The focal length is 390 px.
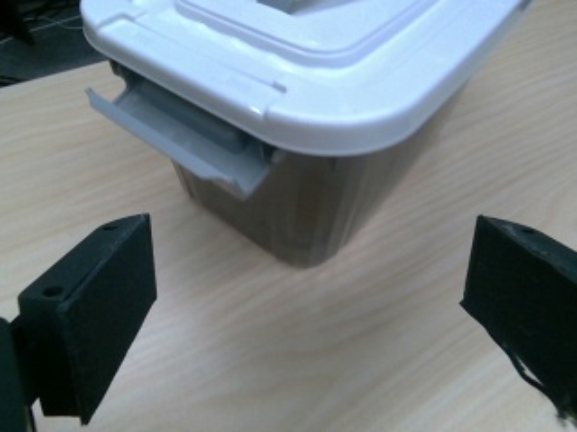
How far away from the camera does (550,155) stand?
1.027 ft

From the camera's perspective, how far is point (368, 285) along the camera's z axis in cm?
24.1

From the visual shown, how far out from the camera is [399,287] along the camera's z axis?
0.789ft

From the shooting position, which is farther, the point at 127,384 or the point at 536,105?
the point at 536,105

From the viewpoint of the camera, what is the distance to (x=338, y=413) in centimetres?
19.7

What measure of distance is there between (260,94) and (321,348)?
0.472 feet

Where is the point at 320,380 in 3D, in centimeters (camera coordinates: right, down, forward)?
(1.6, 8.7, 20.6)

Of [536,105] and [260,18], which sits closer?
[260,18]

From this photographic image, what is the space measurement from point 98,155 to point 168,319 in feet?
0.52

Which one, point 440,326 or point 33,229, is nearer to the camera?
point 440,326

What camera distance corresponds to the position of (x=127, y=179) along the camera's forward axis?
0.29m

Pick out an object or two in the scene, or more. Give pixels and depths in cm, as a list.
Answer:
- grey latch (184, 135): 16.1 cm

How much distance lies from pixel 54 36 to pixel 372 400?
195.5 centimetres

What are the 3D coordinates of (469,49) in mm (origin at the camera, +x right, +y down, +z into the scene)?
(71, -66, 155)

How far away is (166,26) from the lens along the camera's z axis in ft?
0.54

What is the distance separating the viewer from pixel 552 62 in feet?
1.30

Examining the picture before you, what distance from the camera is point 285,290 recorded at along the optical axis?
0.24 m

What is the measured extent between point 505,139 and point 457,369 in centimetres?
20.3
